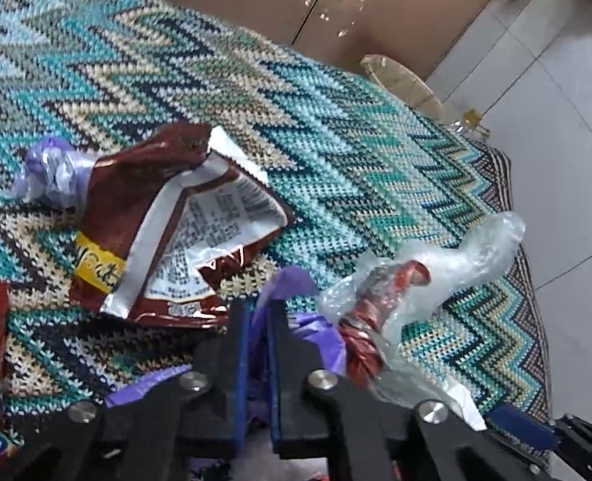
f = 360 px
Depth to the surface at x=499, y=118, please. 35.7 inches
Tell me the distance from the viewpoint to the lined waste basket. 39.4 inches
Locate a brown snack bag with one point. x=169, y=226
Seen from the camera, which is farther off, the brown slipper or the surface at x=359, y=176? I don't see any brown slipper in this image.
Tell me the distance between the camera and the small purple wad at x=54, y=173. 5.0 inches
